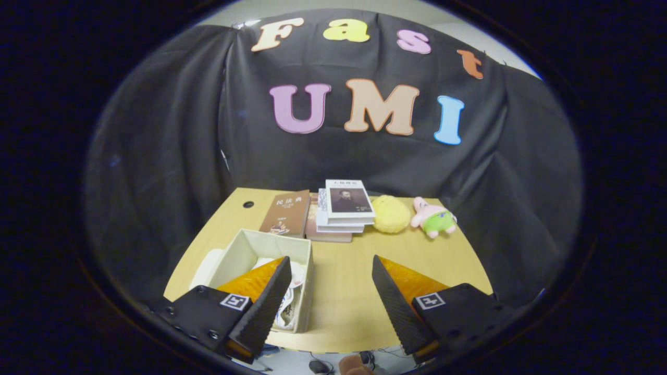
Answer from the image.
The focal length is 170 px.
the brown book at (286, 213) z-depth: 61.9 cm
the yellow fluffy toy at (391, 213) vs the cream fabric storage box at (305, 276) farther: The yellow fluffy toy
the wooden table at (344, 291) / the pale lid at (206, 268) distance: 45.4 cm
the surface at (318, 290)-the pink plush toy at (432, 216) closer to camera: The surface at (318, 290)
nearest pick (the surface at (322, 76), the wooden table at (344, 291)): The wooden table at (344, 291)
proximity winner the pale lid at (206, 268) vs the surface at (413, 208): The pale lid at (206, 268)
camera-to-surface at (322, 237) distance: 57.1 cm
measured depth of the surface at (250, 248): 41.9 cm
